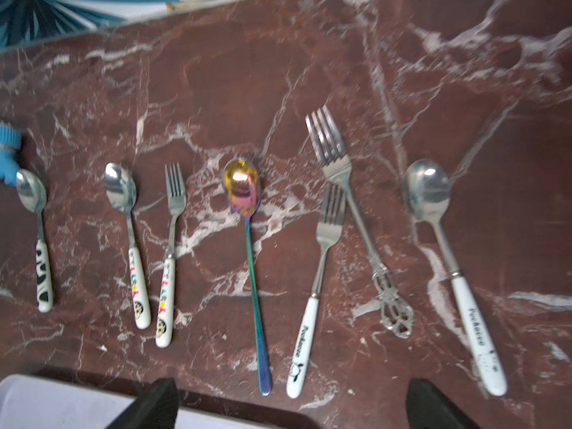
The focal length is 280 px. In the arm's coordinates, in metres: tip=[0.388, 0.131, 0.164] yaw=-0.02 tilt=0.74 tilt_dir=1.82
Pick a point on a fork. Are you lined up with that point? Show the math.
Fork: at (322, 128)
Going straight down, the gripper lands at: (334, 341)
Offset right in the image ≈ -0.006 m
Offset up in the image ≈ 0.195 m
Image right, in the arm's axes = (cos(yaw), sin(yaw)) = (cos(-0.02), sin(-0.02)) = (1.000, -0.020)
Image up, in the arm's axes = (-sin(yaw), cos(yaw)) = (0.020, 1.000)
Move = offset right × image right + offset up × image up = -0.006 × (1.000, -0.020) + 0.195 × (0.020, 1.000) = (-0.002, 0.195) m
Goal = tip + move = (0.388, 0.131) + (-0.002, 0.195) = (0.386, 0.326) m
Distance to move = √((-0.002)² + 0.195²) = 0.195 m
Lined up (within 0.02 m)? 0.195 ≥ 0.02, so no
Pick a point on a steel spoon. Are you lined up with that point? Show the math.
Steel spoon: at (31, 190)
Going straight down, the gripper lands at: (334, 341)
Offset right in the image ≈ -0.382 m
Offset up in the image ≈ 0.163 m
Image right, in the arm's axes = (cos(yaw), sin(yaw)) = (cos(-0.02), sin(-0.02)) = (1.000, -0.020)
Image up, in the arm's axes = (-sin(yaw), cos(yaw)) = (0.020, 1.000)
Move = offset right × image right + offset up × image up = -0.382 × (1.000, -0.020) + 0.163 × (0.020, 1.000) = (-0.379, 0.171) m
Goal = tip + move = (0.388, 0.131) + (-0.379, 0.171) = (0.009, 0.302) m
Distance to move = √((-0.379)² + 0.171²) = 0.416 m
Lined up (within 0.02 m)? 0.416 ≥ 0.02, so no
